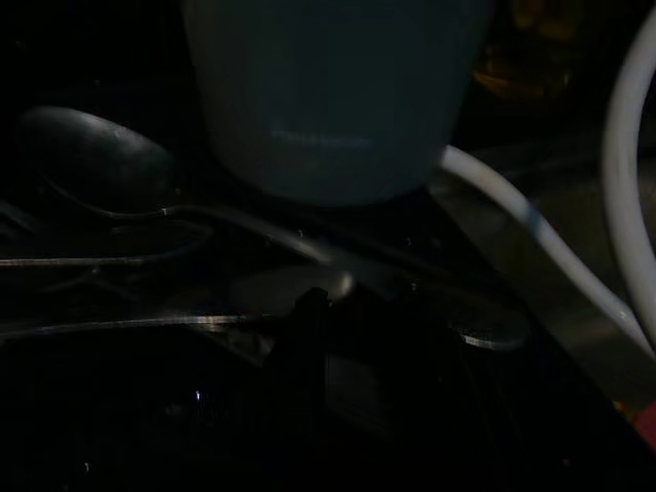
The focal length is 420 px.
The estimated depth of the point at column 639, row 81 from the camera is 14.5 cm.
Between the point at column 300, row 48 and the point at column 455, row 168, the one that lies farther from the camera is the point at column 455, row 168.
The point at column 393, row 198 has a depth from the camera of 15.3 cm.
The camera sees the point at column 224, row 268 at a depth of 12.9 cm.
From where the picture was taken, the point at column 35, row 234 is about 12.4 cm away.
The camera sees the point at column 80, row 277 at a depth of 12.2 cm.
